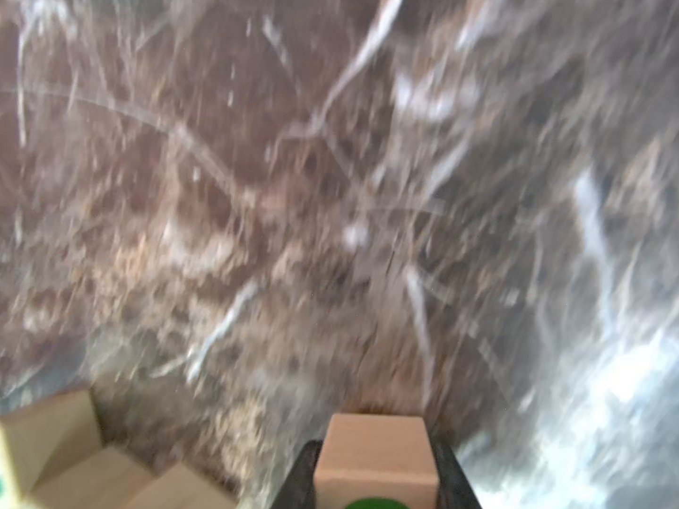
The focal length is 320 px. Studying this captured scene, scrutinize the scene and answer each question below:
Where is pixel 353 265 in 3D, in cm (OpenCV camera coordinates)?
(0.5, 0.4, 10.5)

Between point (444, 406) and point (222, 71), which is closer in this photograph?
point (444, 406)

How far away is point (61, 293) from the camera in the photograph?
0.151 meters

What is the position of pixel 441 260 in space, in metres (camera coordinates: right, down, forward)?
(0.032, 0.002, 0.096)

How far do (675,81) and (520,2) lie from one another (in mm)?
44

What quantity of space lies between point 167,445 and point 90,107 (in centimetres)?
13.0

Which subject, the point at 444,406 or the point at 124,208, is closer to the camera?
the point at 444,406

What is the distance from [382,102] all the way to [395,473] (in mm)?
96

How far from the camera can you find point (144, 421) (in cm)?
13.8

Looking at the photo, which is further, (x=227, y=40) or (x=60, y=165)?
(x=60, y=165)

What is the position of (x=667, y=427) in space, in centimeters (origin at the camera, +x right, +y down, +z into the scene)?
(9.1, 4.5, 7.6)

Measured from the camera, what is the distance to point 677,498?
0.250 ft

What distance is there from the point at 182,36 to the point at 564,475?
18.5 centimetres

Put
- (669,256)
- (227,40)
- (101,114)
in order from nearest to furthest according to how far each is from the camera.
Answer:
(669,256) < (227,40) < (101,114)

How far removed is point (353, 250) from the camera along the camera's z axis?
10.5 cm

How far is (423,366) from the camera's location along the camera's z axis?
0.325 ft

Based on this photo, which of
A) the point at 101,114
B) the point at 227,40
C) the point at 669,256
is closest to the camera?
the point at 669,256

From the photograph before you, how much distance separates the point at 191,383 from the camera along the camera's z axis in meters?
0.130

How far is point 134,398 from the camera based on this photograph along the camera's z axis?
0.140m

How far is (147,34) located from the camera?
128 mm

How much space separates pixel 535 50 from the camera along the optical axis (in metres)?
0.085

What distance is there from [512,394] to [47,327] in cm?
19.2
